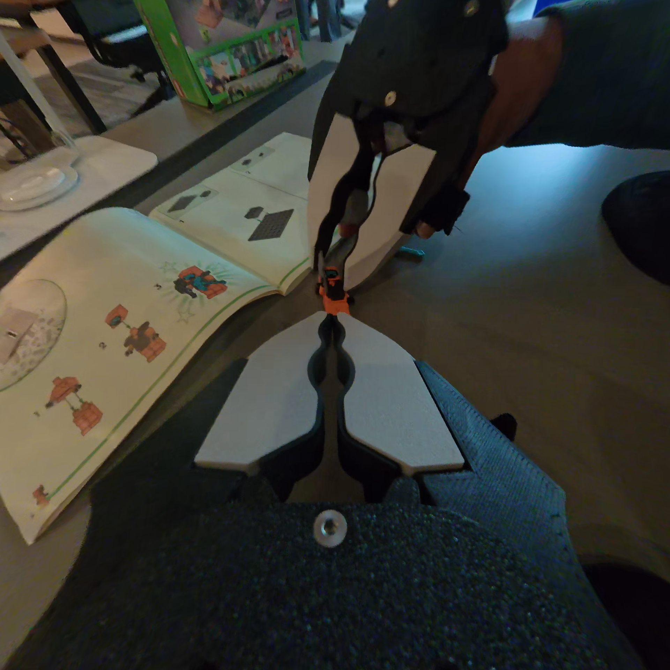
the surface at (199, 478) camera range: 0.06 m
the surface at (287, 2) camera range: 0.40 m
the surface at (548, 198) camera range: 0.25 m
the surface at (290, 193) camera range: 0.28 m
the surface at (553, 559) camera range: 0.05 m
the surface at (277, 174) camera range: 0.30 m
